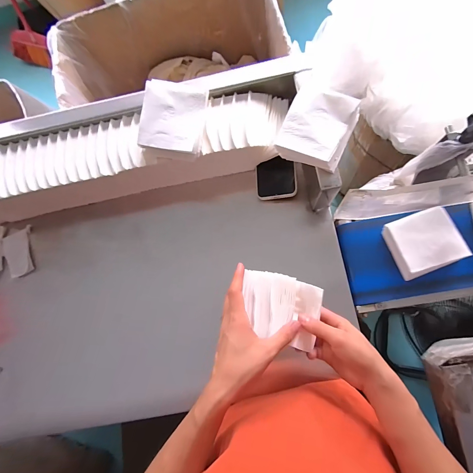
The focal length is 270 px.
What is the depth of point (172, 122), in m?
0.40
